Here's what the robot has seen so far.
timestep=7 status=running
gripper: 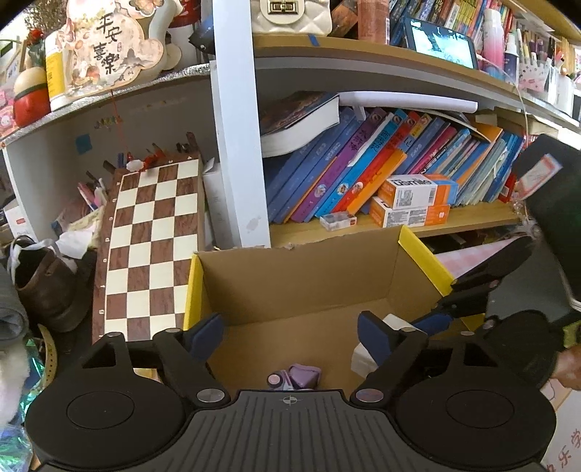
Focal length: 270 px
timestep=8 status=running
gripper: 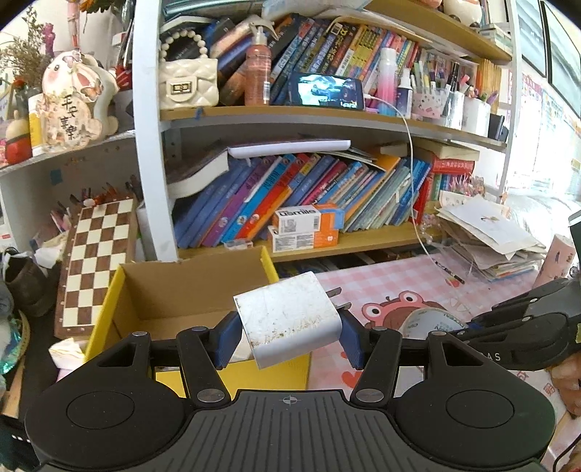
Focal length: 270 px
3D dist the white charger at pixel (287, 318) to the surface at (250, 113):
37.9 centimeters
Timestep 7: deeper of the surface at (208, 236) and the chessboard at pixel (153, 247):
The surface at (208, 236)
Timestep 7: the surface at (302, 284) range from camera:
31.0 centimeters
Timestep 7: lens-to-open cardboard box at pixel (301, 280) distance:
30.6 centimeters
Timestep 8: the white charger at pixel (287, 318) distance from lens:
13.3 centimeters
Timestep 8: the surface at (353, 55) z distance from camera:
45.1 centimeters
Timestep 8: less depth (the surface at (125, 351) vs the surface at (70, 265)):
The surface at (125, 351)
